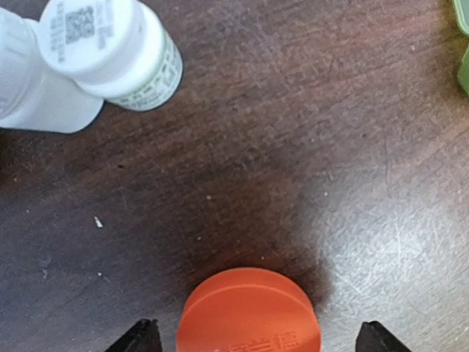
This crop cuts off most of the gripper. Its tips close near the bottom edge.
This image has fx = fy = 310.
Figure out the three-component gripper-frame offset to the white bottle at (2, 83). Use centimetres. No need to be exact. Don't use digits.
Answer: Six centimetres to the left, eight centimetres up and one centimetre back.
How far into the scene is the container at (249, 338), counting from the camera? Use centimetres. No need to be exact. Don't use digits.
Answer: Ten centimetres.
